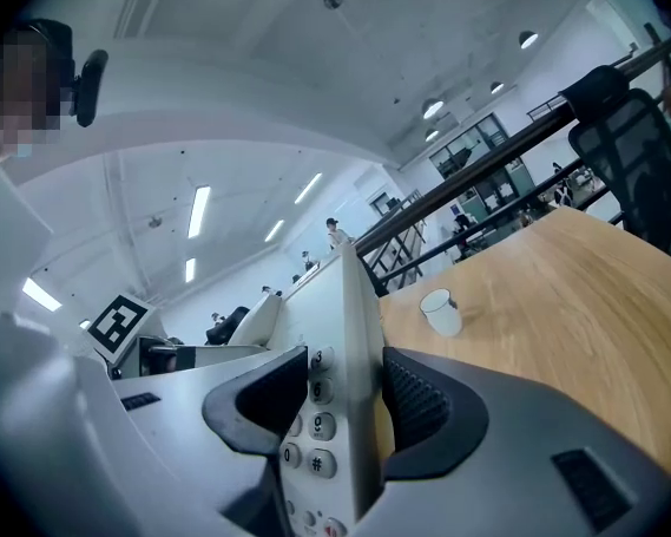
Give me the depth of the mug at (440, 310). I need it in metres. Digits only. -> 0.323
How far apart are the spot at pixel (514, 260) and the mug at (440, 310) in real space, point to point (metres)? Digits only. -> 0.292
How much distance separates the camera from the spot at pixel (349, 196) (metres)? Digits only. -> 4.810
How far is the spot at pixel (514, 260) from me, looking through this camera (metres)? Digits only. -> 0.350
what depth is the spot at pixel (347, 310) at
I need it in metres. Digits only. -> 0.114
The spot at pixel (255, 106) is how far from the camera (metres)? Digits only. -> 1.005
how far away is the spot at pixel (242, 125) from the camera in this shot
I need it in metres. Digits only. -> 0.974
